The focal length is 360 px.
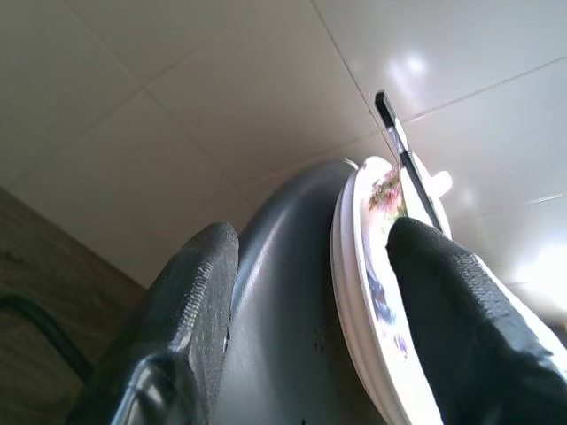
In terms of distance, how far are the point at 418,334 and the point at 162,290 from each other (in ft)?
0.186

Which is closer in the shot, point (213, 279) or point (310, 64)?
point (213, 279)

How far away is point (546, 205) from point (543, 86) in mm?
188

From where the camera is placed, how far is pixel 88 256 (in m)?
0.797

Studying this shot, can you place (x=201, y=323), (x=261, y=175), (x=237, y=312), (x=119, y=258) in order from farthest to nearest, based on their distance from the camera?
(x=119, y=258)
(x=261, y=175)
(x=237, y=312)
(x=201, y=323)

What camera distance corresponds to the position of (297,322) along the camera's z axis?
187mm

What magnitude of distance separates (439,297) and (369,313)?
0.398 feet

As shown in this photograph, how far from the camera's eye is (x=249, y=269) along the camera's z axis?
0.581 ft

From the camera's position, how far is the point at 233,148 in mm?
517

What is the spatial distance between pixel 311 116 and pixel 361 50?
0.329 ft

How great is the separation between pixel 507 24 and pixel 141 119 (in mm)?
455

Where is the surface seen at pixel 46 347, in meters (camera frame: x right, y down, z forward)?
(-0.447, 0.265, 0.669)

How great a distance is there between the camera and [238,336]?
155 millimetres

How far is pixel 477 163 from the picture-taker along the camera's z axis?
1.512 ft

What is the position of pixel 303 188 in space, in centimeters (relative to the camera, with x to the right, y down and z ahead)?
(1.5, -1.4, 25.9)

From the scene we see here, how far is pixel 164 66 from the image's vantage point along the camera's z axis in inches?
17.44

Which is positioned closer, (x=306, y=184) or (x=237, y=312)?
(x=237, y=312)

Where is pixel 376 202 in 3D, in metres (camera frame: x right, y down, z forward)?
(0.071, -0.004, 0.269)

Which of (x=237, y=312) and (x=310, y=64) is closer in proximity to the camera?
(x=237, y=312)

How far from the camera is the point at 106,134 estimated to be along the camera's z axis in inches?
21.17

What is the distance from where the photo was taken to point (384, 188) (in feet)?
0.914

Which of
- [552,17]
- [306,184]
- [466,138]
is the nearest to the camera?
[306,184]

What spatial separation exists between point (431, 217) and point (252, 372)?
21.7cm
